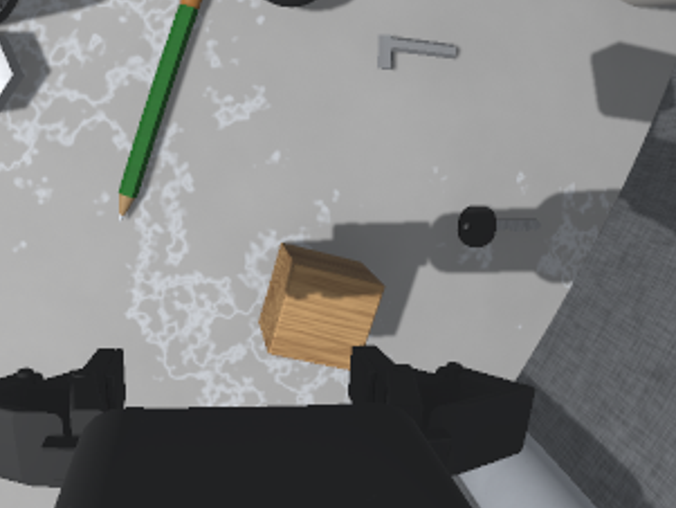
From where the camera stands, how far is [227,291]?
1.011ft

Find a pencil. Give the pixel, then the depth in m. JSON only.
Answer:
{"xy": [160, 95], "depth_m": 0.267}

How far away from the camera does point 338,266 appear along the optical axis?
29.1 cm

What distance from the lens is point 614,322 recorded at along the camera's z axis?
0.678 m

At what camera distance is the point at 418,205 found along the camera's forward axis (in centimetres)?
32.1

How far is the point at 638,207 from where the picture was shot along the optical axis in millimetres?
718

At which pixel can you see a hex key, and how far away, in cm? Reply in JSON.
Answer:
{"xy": [409, 48], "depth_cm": 29.3}

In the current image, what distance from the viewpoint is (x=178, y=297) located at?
0.303m

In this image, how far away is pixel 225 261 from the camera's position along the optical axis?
30.4 cm

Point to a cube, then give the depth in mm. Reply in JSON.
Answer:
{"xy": [317, 306], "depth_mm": 274}
